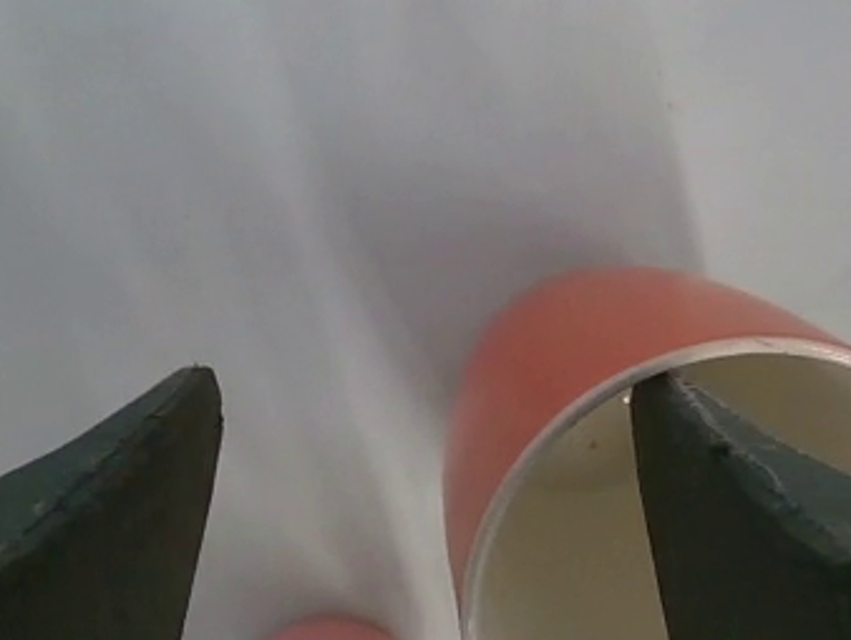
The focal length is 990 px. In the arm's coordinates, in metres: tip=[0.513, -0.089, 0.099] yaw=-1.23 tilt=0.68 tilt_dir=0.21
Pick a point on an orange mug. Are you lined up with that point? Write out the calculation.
Orange mug: pixel (562, 626)
Where the gripper would land if it went straight down: (390, 279)
Offset right in the picture ≈ 0.030 m
Offset up in the picture ≈ -0.062 m
Picture right, in the arm's axes = (cos(yaw), sin(yaw)) = (cos(-1.23), sin(-1.23)) = (0.334, -0.942)
Picture up, in the arm's axes = (-sin(yaw), cos(yaw)) = (0.942, 0.334)
Move = offset right × picture right + offset up × picture up = 0.030 × (0.334, -0.942) + (-0.062) × (0.942, 0.334) = (-0.048, -0.049) m
Target = tip + move = (0.513, -0.089) + (-0.048, -0.049) = (0.465, -0.138) m
Length of the move = √((-0.048)² + (-0.049)²) = 0.069 m
Lined up (within 0.02 m)? 0.069 ≥ 0.02, so no
